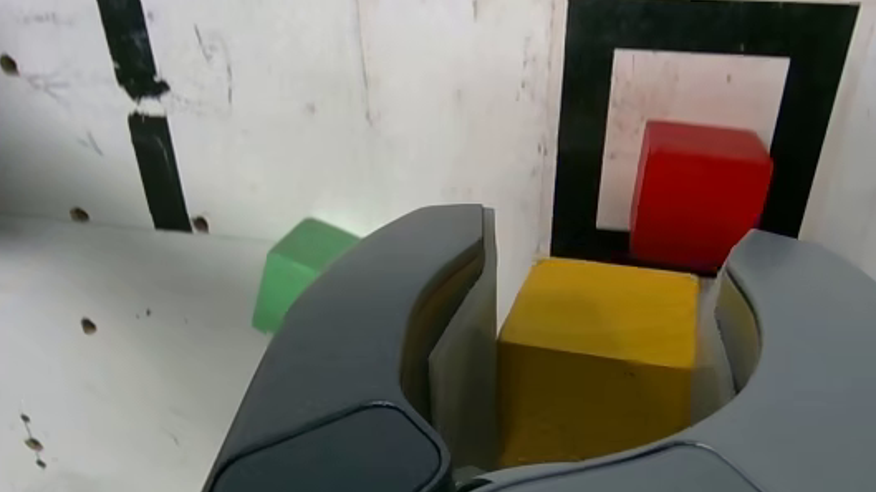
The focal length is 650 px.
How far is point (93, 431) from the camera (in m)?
0.388
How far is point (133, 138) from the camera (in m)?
0.289
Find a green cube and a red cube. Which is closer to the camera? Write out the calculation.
Green cube: pixel (307, 250), depth ≈ 26.5 cm
Red cube: pixel (704, 176), depth ≈ 20.7 cm
Comparison: 20.7 < 26.5
Answer: red cube
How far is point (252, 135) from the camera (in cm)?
27.7
